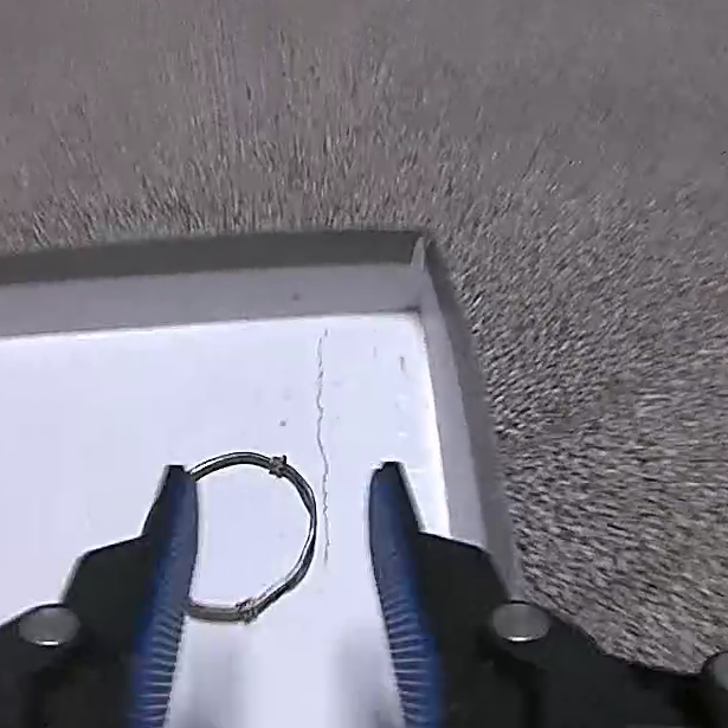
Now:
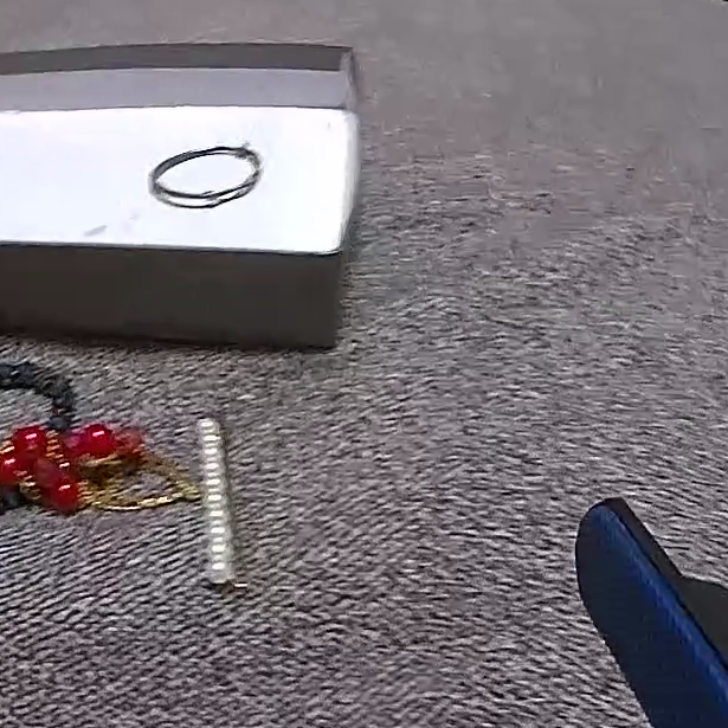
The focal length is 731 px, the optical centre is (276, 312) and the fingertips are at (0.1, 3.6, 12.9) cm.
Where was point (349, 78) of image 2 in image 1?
[426, 273]
